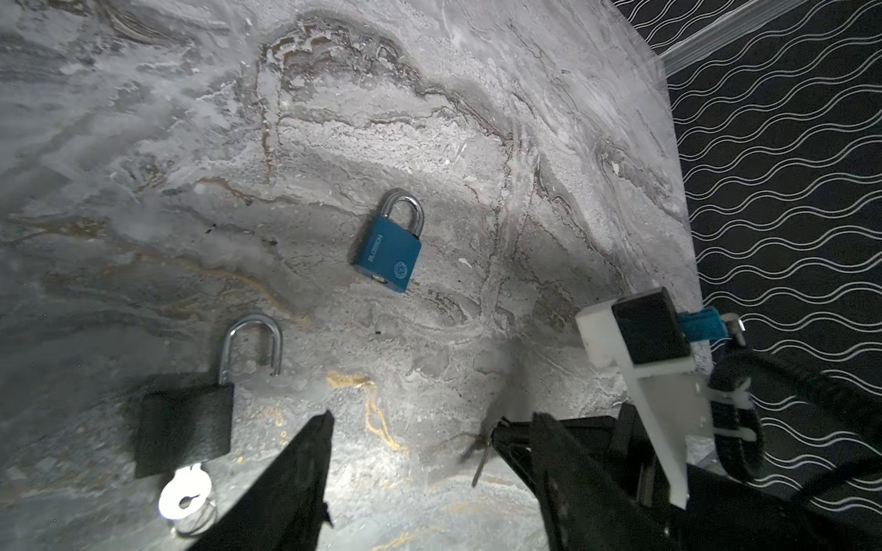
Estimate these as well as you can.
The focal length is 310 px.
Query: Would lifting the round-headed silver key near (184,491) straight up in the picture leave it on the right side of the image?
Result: No.
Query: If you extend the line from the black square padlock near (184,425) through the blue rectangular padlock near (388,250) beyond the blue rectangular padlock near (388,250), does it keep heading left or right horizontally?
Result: Right.
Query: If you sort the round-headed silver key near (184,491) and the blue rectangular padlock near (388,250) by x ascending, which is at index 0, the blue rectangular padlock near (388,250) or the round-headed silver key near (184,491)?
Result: The round-headed silver key.
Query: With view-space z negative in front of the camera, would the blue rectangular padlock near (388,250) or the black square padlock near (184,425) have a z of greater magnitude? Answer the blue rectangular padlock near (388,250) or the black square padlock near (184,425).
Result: The blue rectangular padlock.
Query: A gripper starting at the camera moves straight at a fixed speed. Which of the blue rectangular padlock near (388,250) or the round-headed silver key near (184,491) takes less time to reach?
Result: The round-headed silver key.
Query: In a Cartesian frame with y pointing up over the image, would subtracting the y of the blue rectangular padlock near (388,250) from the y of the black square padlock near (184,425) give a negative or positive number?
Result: Negative.
